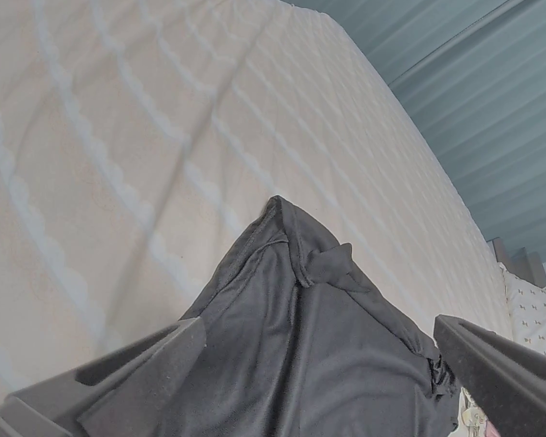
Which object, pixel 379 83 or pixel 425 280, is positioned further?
pixel 379 83

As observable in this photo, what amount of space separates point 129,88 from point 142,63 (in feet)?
0.162

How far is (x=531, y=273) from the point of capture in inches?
42.85

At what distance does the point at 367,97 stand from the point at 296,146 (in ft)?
1.584

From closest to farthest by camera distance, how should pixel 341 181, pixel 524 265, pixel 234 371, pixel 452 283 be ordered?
pixel 234 371, pixel 341 181, pixel 452 283, pixel 524 265

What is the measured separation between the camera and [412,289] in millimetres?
411

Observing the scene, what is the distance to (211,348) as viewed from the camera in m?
0.193

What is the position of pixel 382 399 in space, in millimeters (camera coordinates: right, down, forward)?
(133, 243, 270)

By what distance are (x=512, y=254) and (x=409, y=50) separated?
160.6cm

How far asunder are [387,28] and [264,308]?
58.14 inches

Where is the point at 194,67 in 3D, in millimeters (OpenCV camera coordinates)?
(-115, -204, 308)

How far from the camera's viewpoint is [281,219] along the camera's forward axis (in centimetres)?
27.6

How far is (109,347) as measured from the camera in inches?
6.14

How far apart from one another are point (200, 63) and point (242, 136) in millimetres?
132

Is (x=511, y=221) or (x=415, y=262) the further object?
(x=511, y=221)

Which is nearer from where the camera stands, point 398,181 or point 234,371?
point 234,371

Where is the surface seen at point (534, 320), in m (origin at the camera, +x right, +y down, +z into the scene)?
(1.288, 0.565, 0.799)

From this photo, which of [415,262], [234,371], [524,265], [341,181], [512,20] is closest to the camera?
[234,371]

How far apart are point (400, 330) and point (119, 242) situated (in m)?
0.377

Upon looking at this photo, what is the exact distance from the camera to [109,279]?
0.566 feet

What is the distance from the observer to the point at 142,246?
0.642ft

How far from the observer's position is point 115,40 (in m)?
0.234

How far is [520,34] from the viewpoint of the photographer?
0.643 m
